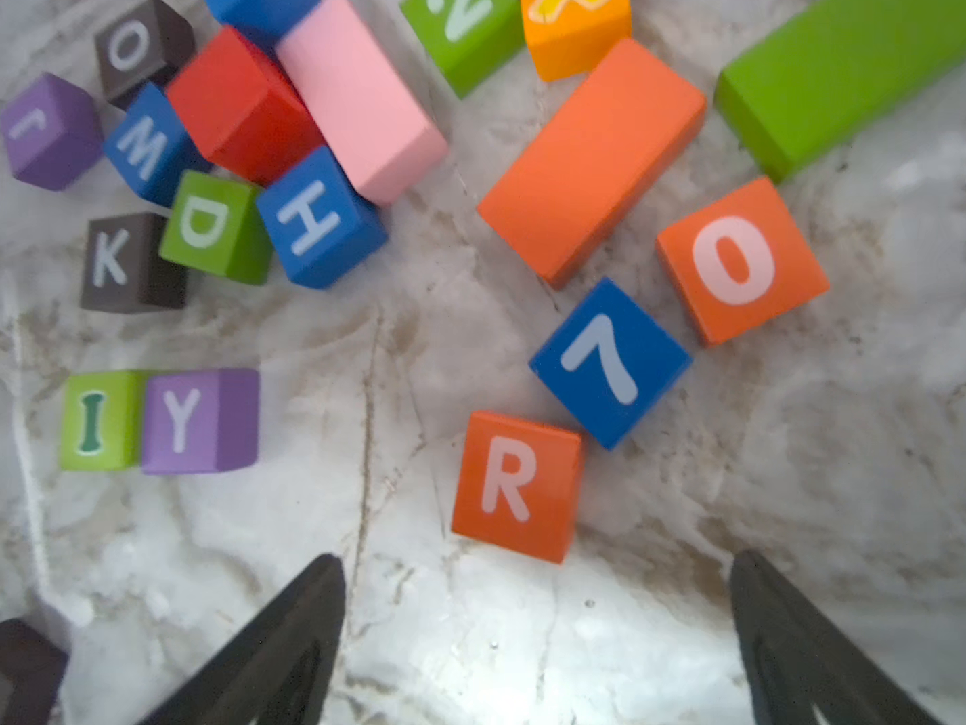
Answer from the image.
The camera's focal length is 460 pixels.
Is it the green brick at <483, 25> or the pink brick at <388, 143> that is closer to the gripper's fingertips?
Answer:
The pink brick.
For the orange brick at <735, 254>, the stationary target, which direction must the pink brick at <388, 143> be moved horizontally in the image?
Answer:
Right.
